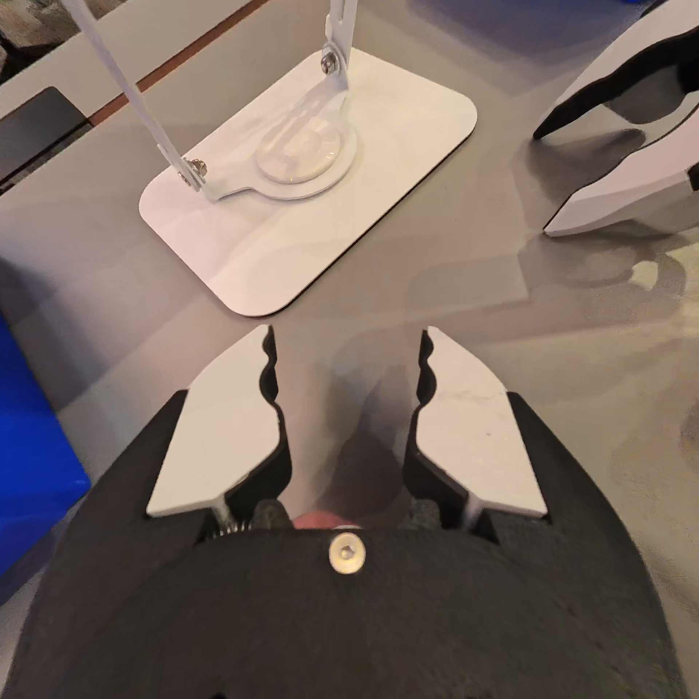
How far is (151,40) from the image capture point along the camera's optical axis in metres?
0.312

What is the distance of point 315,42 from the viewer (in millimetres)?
269

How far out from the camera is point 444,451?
2.77 inches

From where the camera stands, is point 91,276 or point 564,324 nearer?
point 564,324

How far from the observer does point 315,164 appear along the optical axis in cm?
20.3

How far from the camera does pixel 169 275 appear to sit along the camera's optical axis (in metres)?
0.205

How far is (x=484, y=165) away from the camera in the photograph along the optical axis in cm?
19.6

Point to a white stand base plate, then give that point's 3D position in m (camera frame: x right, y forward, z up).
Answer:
[302,212], at (-0.032, 0.202, 0.095)

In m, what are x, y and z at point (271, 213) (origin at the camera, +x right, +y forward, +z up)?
(-0.055, 0.205, 0.095)

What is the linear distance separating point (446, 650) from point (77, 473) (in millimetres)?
202

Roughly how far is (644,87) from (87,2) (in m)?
3.834

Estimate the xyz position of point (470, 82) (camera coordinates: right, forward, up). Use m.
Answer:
(0.092, 0.223, 0.203)

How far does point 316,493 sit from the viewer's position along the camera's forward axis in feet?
0.479

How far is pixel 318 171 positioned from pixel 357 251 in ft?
0.217

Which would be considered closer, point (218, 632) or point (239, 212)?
point (218, 632)

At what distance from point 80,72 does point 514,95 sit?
1.418 ft

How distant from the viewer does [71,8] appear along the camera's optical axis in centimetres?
10.5

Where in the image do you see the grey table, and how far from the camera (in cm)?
[492, 340], 15.8 cm

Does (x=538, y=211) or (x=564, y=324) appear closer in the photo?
(x=564, y=324)
